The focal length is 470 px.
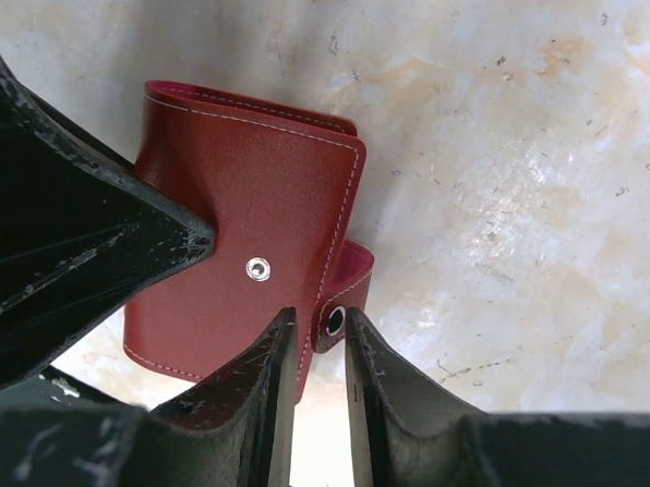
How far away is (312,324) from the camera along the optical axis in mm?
166

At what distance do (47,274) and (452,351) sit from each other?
142 mm

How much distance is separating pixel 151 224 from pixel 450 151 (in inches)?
3.92

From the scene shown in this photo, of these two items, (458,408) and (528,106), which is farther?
(528,106)

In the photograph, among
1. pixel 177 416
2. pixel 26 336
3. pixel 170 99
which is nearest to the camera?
pixel 177 416

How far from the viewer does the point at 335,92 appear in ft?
0.52

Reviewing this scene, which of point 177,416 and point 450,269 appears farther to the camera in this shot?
point 450,269

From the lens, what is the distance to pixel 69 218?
4.39 inches

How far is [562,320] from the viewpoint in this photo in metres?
0.17

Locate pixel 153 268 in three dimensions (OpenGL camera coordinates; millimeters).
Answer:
(-52, -8, -144)

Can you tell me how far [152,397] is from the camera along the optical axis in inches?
8.38

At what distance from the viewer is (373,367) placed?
3.65 inches

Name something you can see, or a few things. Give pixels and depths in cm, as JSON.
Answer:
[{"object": "holder", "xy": [242, 204], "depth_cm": 15.5}]

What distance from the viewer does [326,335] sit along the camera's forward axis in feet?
0.56

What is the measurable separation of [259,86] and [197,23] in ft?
0.09

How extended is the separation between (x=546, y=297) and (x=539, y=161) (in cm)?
5.1

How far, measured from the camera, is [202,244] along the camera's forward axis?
0.512 ft

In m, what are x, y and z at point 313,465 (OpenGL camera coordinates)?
(-0.005, -0.102, -0.214)
